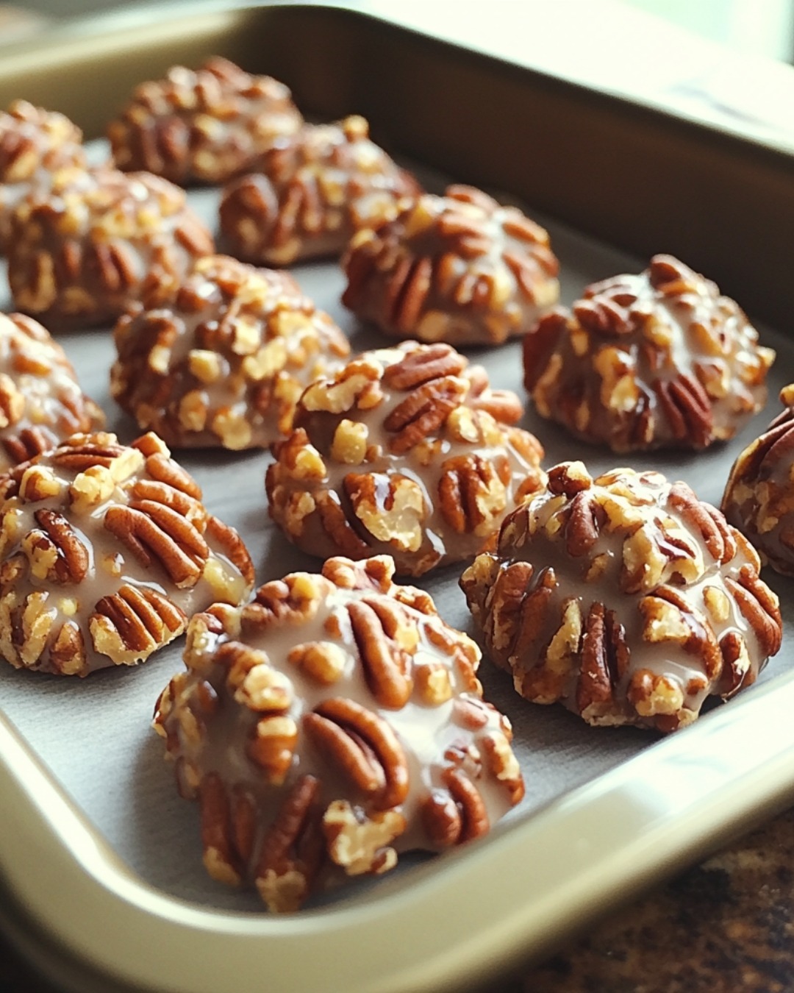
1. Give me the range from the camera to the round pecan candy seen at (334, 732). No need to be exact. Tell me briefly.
Maybe 31 centimetres.
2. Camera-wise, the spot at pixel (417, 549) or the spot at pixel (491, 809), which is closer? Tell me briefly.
the spot at pixel (491, 809)
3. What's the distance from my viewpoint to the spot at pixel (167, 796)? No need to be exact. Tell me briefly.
Depth: 33 centimetres.
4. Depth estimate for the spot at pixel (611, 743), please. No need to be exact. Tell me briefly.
35 centimetres or so.
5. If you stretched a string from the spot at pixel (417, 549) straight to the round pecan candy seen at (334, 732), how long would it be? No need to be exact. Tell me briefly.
Best guess: 9 centimetres.
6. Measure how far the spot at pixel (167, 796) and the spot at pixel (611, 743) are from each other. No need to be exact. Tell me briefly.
The distance is about 8 centimetres.
